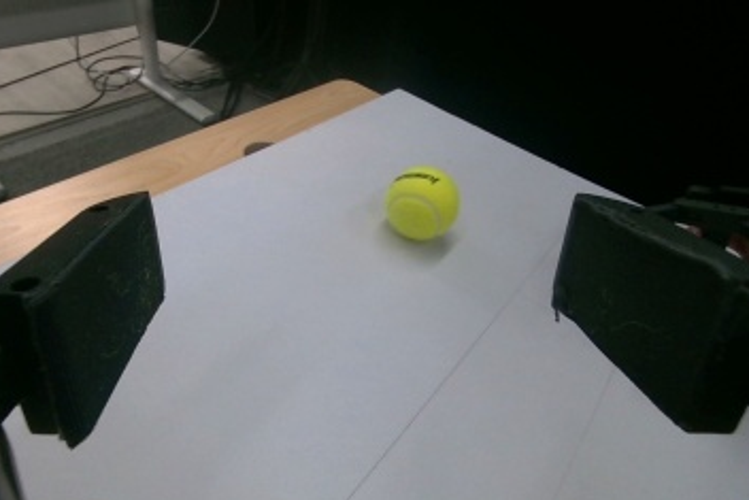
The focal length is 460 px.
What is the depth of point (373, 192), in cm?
48.1
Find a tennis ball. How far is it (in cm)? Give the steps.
Location: (422, 194)
Opposite edges: (386, 203), (458, 203)
Size in pixels = 458 - 386 = 72 px
Real size ≈ 6.2 cm
Depth = focal length × real size / size in pixels = 460 × 6.2 / 72 = 39.6 cm
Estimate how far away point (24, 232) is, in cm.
40.0
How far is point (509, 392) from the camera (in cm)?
32.9
